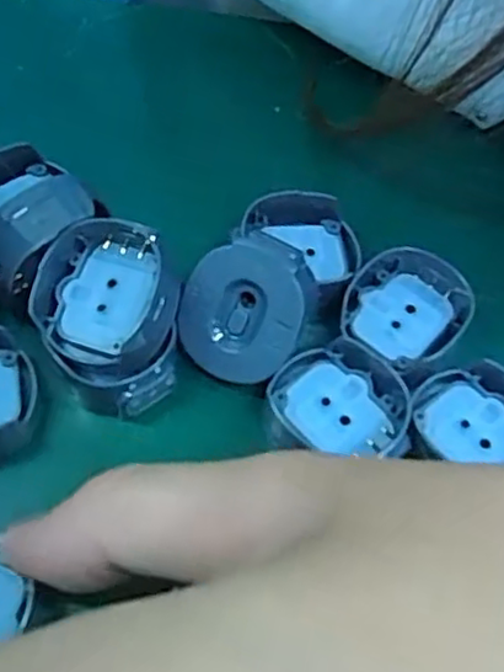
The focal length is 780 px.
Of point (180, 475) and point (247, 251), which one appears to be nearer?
point (180, 475)

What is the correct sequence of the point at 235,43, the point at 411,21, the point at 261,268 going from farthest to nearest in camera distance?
the point at 235,43 > the point at 411,21 > the point at 261,268

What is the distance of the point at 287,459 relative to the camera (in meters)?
0.109

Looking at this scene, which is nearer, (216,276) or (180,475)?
(180,475)

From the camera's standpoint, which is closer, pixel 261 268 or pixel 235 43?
pixel 261 268

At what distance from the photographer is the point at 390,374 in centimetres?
16.0

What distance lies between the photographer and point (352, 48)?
195 millimetres

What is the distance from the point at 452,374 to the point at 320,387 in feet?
0.092

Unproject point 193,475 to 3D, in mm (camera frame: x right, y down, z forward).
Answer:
(-9, 21, 116)

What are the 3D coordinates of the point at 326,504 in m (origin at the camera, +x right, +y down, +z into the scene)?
(0.009, 0.021, 0.098)

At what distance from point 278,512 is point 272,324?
0.057 meters

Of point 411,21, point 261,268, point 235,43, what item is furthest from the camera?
point 235,43

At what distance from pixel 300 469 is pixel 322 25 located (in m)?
0.133

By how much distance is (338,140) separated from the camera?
0.672 feet

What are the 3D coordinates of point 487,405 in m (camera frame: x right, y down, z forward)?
(0.048, 0.014, 0.159)

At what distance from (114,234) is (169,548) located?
0.068 m

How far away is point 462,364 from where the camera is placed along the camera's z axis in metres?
0.162

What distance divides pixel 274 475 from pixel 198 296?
0.058m

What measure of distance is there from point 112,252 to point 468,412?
0.078 m

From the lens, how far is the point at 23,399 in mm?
153

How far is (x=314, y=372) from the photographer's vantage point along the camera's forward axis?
16.0 centimetres

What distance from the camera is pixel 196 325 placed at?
15.9 centimetres

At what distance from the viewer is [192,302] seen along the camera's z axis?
0.518 feet
